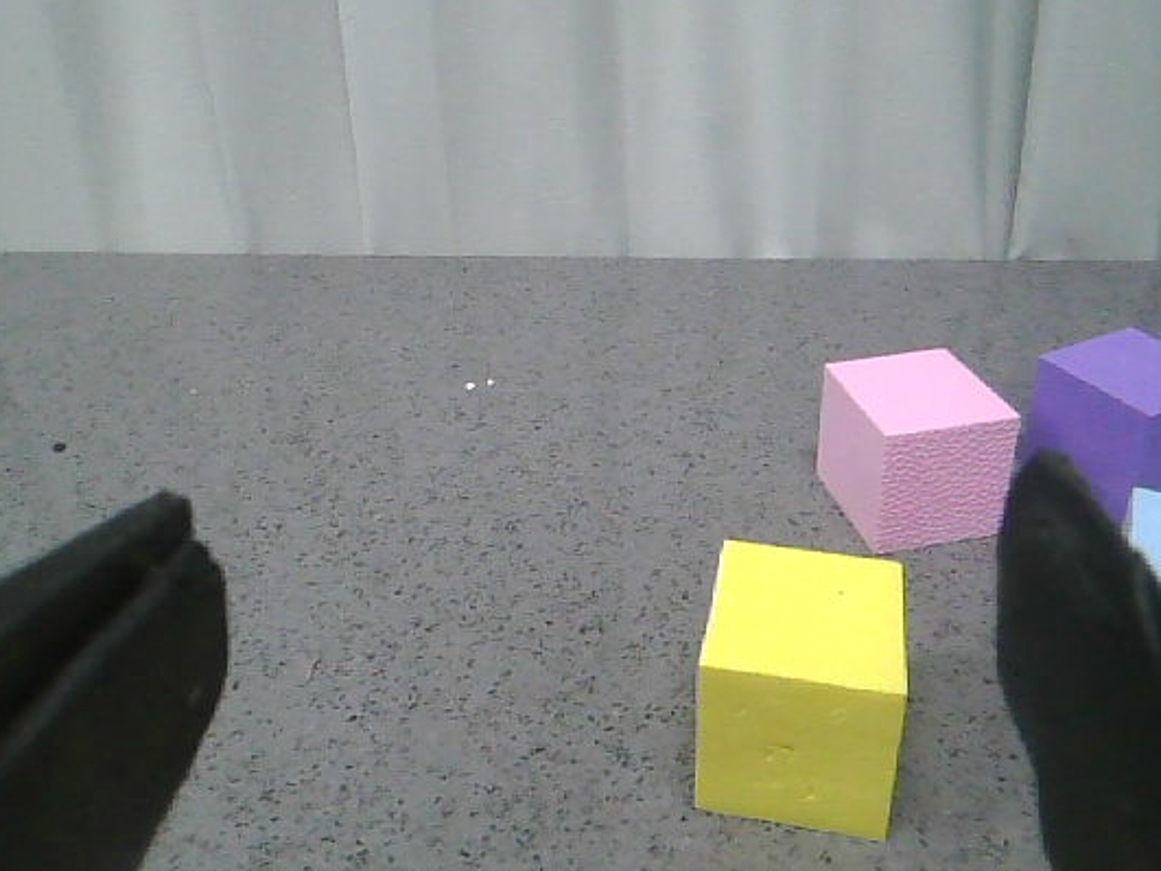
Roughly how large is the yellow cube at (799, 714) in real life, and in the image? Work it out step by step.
Real size ≈ 8.4 cm
Endpoints: (786, 823), (819, 551)
Size in the image = √((819 − 786)² + (823 − 551)²) = 274 px
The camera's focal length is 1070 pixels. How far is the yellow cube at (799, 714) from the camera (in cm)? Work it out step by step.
Depth = focal length × real size ÷ size in the image = 1070 × 8.4 ÷ 274 = 32.8 cm
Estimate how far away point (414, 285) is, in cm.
71.3
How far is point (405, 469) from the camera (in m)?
0.520
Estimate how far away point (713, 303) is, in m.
0.683
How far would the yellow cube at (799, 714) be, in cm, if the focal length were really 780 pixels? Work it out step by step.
Depth = focal length × real size ÷ size in the image = 780 × 8.4 ÷ 274 = 23.9 cm
